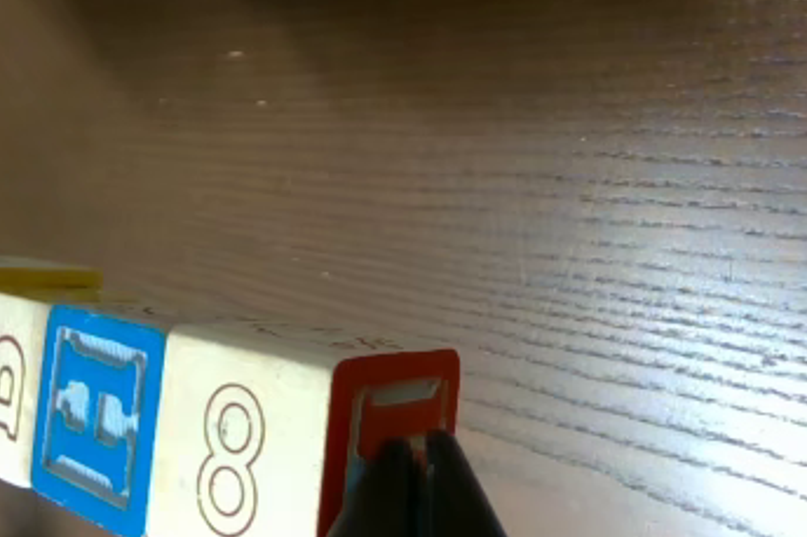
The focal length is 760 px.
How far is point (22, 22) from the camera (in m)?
0.308
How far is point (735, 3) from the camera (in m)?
0.153
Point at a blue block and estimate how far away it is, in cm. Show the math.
Location: (104, 350)
Opposite edges: (86, 516), (107, 316)
Span in pixels = √((107 - 86)² + (516 - 316)²) = 201 px
Actual span ≈ 2.9 cm
Distance from the camera = focal length · actual span / span in pixels = 760 · 2.9 / 201 = 11.0 cm
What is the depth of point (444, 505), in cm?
7.3
